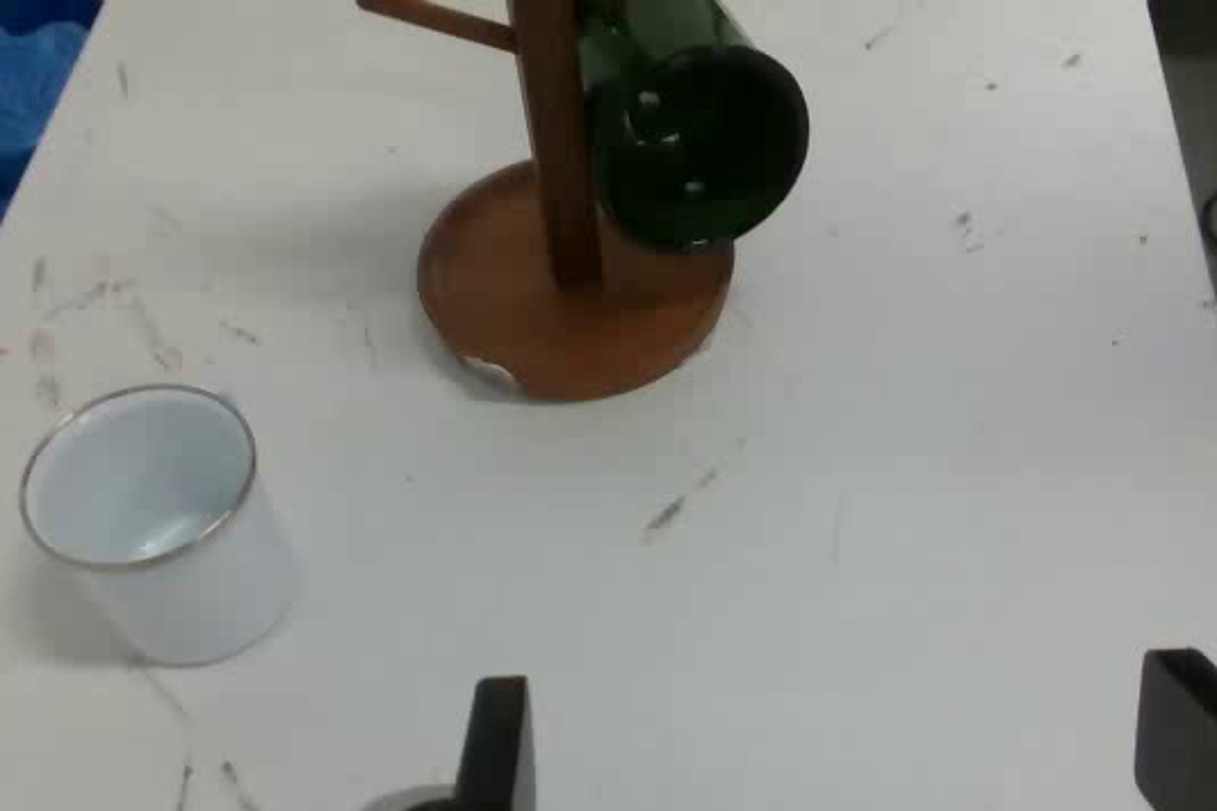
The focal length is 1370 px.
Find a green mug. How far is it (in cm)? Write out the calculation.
Pixel: (691, 126)
Edges: (589, 132), (808, 113)
Apparent size = sqrt((808 - 589)^2 + (132 - 113)^2) = 220 px
True size ≈ 8.5 cm
Depth = focal length * true size / apparent size = 1370 * 8.5 / 220 = 52.9 cm
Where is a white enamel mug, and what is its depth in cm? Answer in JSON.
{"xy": [158, 525], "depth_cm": 58.6}
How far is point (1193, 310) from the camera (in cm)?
61.0
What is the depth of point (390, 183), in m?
0.70
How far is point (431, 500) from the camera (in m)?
0.58
